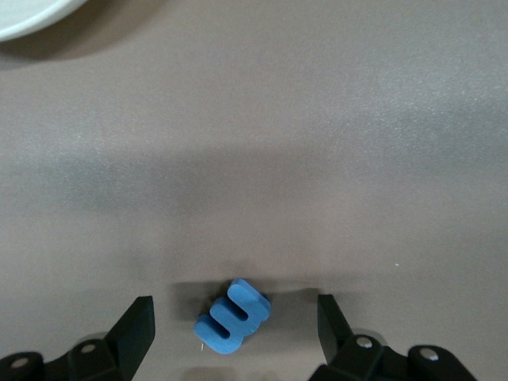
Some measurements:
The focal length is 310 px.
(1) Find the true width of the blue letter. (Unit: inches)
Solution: 1.0 inches.
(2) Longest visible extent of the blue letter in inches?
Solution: 1.5 inches.
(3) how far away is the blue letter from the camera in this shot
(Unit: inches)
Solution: 6.0 inches.
